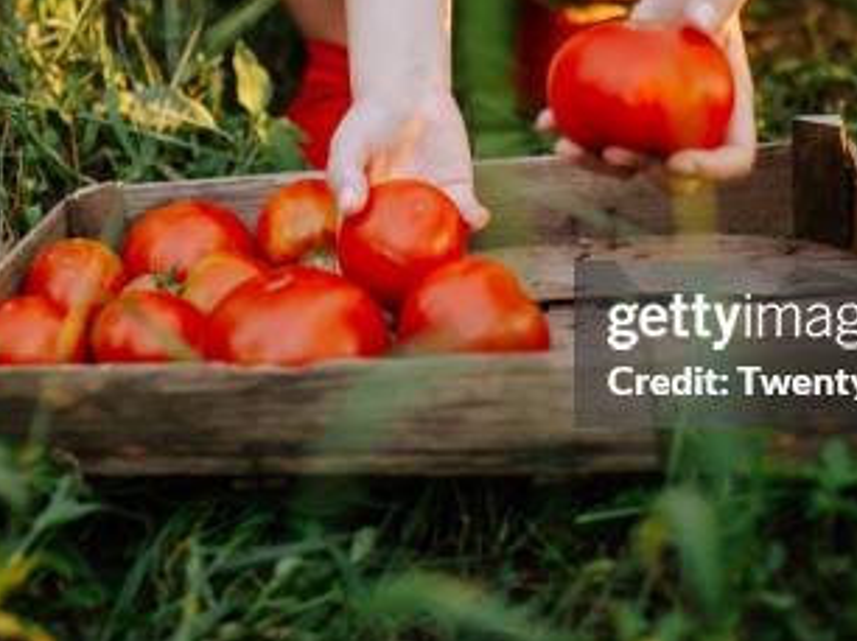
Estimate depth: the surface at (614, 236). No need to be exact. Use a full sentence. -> The distance from the camera to the surface at (614, 236) is 1203mm.
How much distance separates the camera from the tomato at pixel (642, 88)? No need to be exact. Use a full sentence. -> The tomato at pixel (642, 88) is at a depth of 1034mm.
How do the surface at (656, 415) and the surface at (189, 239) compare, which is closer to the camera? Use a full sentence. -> When the surface at (656, 415) and the surface at (189, 239) are compared by distance to the camera, the closer is the surface at (656, 415).
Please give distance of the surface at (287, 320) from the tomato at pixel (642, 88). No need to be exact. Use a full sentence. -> The direct distance between the surface at (287, 320) and the tomato at pixel (642, 88) works out to 201mm.
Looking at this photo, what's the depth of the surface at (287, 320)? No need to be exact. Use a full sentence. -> From the viewpoint of this photo, the surface at (287, 320) is 996mm away.
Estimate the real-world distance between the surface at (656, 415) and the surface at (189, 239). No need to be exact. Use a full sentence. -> In the real scene, the surface at (656, 415) and the surface at (189, 239) are separated by 281mm, point to point.
